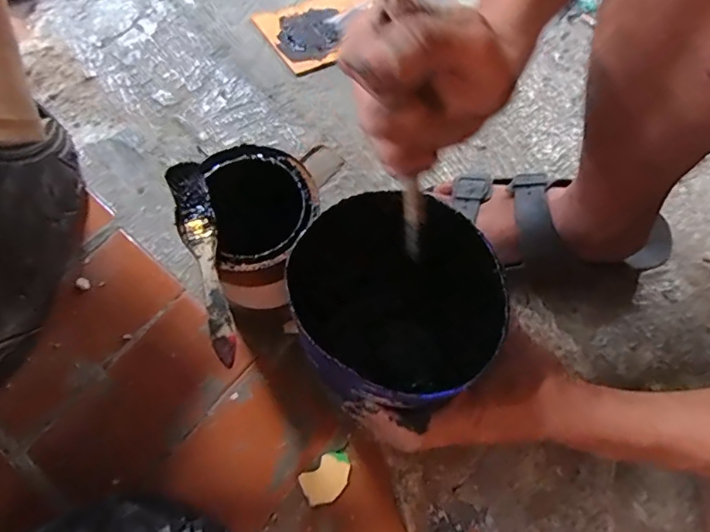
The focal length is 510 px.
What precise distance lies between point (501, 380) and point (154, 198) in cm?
40.4

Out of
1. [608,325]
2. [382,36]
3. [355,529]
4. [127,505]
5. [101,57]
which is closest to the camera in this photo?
[382,36]

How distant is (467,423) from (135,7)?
2.095 ft

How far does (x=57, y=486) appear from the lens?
43.9 centimetres

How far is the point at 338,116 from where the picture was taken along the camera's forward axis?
0.601 metres

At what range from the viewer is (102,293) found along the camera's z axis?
0.509 m

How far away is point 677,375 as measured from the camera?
1.599 feet

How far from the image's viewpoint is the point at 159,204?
0.555 m

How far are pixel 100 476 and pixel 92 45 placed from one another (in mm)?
506

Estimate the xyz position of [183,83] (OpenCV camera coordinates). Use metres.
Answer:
(-0.205, -0.217, 0.613)

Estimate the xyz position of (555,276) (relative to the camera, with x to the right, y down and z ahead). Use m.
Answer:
(0.201, 0.011, 0.521)

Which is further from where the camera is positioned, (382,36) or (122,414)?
(122,414)

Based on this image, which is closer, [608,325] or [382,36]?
[382,36]

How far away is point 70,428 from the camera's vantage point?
46.2 cm

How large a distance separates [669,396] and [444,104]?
0.240 m

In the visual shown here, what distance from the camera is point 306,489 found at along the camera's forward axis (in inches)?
17.45

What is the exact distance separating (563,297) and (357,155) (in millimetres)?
265

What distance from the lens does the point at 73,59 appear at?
2.062 feet

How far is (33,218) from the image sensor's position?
46.4 cm

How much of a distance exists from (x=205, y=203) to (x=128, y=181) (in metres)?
0.226

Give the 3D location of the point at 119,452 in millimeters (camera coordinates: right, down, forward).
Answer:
(-210, 166, 455)

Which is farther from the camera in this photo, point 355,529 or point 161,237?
point 161,237

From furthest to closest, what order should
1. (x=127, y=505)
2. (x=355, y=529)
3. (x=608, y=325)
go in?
1. (x=608, y=325)
2. (x=355, y=529)
3. (x=127, y=505)
